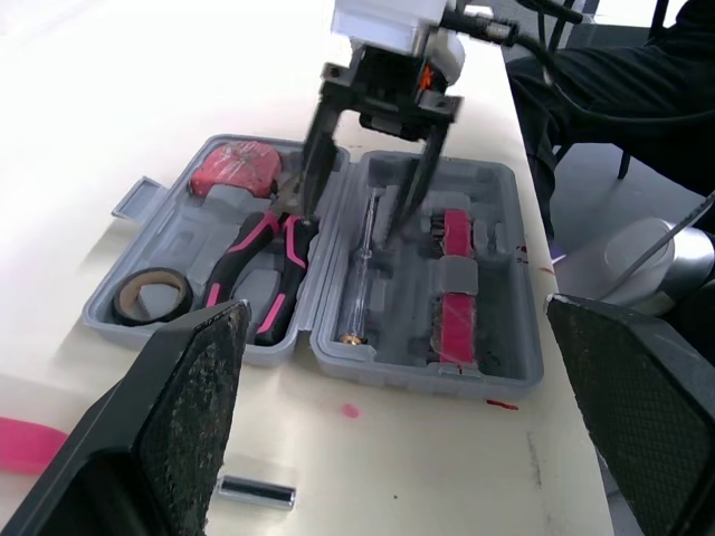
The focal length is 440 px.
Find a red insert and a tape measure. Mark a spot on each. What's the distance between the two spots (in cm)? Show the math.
Red insert: at (457, 328), depth ~ 23.2 cm
Tape measure: at (235, 169), depth ~ 31.4 cm
Gap across the image ~ 17.5 cm
Depth gap = 31.4 - 23.2 = 8.2 cm
Distance = sqrt(gap across the image**2 + depth gap**2) = sqrt(17.5**2 + 8.2**2) = 19.3 cm
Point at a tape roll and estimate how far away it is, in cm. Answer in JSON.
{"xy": [146, 316], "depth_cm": 22.8}
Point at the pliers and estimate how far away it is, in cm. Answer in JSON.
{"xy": [295, 255], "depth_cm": 26.0}
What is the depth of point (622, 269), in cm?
37.5
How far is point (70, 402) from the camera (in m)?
0.205
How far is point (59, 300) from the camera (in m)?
0.247
